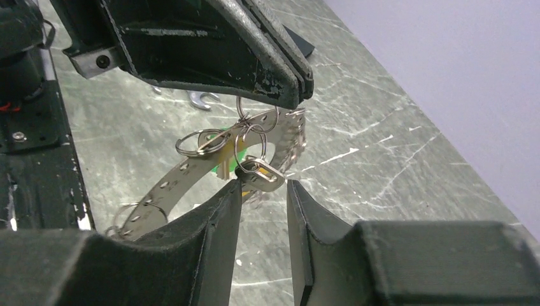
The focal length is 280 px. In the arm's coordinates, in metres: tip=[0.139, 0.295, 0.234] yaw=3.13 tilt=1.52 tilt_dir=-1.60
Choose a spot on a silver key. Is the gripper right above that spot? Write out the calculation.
Silver key: at (267, 178)
Spot straight below the gripper: (264, 186)
Error right in the picture ≈ 0.000 m
Error up in the picture ≈ 0.000 m
Picture right, in the arm's axes = (cos(yaw), sin(yaw)) = (cos(3.13), sin(3.13)) = (-1.000, 0.012)
Picture up, in the arm's axes = (-sin(yaw), cos(yaw)) = (-0.012, -1.000)
Move = error right · picture right + error up · picture up = 0.000 · (-1.000, 0.012) + 0.000 · (-0.012, -1.000) = (0.000, 0.000) m
Goal = tip + move = (0.139, 0.295) + (0.000, 0.000) = (0.139, 0.295) m
Length of the move = √(0.000² + 0.000²) = 0.000 m
Lined up (within 0.02 m)? 0.000 < 0.02, so yes
